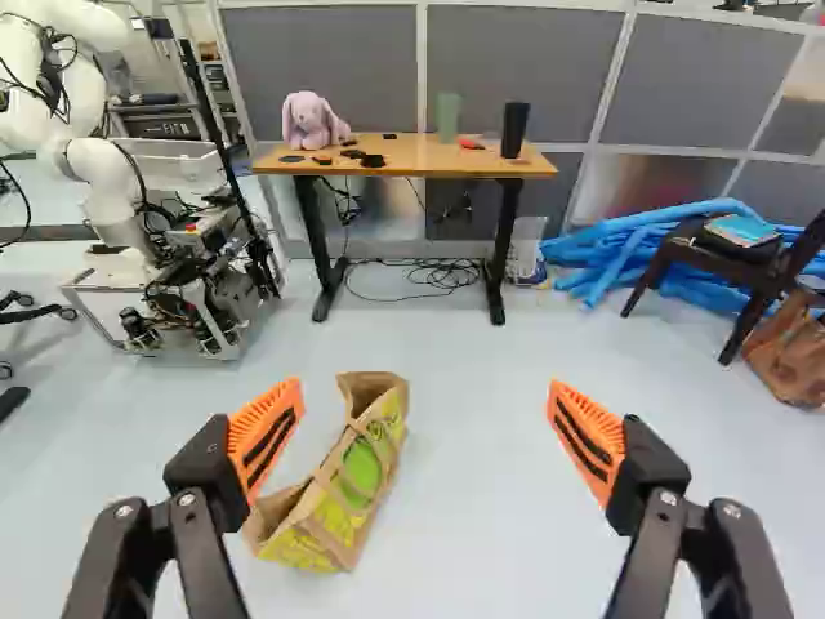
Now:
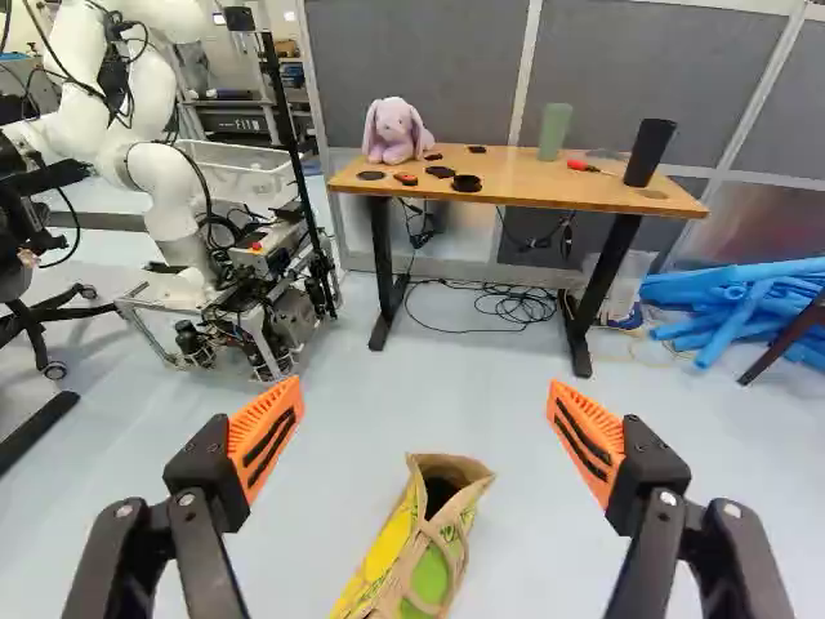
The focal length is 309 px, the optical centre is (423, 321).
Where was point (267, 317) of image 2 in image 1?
[208, 290]
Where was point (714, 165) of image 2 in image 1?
[586, 141]
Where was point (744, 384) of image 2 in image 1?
[625, 318]
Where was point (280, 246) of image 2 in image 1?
[214, 227]
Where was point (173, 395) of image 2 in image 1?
[124, 378]
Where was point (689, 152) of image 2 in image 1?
[560, 131]
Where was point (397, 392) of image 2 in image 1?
[340, 354]
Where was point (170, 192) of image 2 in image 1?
[107, 181]
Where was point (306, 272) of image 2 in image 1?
[244, 254]
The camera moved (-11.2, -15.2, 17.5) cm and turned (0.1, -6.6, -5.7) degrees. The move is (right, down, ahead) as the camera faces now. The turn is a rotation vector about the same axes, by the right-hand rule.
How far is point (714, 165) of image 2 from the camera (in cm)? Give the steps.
Same point in image 1: (586, 141)
Lens distortion: too large to triangulate
Depth ≈ 111.5 cm
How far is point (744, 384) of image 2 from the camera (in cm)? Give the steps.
Same point in image 1: (625, 318)
Lens distortion: too large to triangulate
Depth ≈ 112.0 cm
